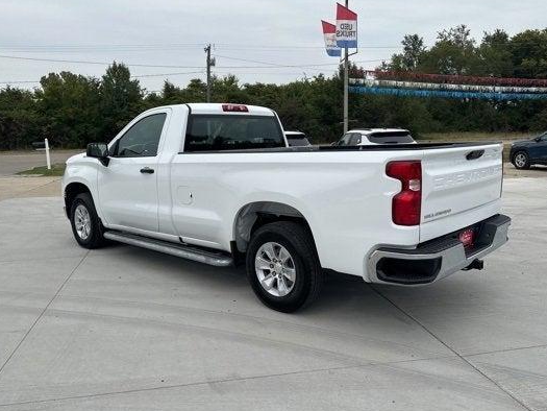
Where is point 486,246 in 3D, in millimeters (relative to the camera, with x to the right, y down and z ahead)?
(1917, 372, 5003)

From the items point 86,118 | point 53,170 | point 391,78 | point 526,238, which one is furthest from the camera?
point 86,118

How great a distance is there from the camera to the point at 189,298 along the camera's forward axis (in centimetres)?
553

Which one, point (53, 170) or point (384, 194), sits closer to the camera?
point (384, 194)

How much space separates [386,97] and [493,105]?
18835mm

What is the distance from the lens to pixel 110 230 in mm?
7378

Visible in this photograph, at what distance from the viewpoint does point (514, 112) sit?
195 feet

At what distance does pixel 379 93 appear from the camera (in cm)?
4183

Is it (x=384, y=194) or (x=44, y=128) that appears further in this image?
(x=44, y=128)

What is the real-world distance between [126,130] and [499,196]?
434cm

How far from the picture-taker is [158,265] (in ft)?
22.5

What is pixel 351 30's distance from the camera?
23569 millimetres

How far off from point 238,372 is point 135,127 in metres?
3.80

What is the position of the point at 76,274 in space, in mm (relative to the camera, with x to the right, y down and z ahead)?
(-2320, 816, 6432)

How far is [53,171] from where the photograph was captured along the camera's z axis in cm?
2093

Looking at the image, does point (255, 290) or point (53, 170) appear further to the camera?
point (53, 170)

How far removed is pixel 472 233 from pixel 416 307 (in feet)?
2.90

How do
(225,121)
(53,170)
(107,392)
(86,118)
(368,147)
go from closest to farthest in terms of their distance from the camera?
(107,392) → (368,147) → (225,121) → (53,170) → (86,118)

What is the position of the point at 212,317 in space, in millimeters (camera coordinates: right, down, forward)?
(-561, 1021, 4998)

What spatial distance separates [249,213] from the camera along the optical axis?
210 inches

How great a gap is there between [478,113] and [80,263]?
193 feet

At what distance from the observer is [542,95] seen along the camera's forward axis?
46.0m

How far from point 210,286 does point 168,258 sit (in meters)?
1.45
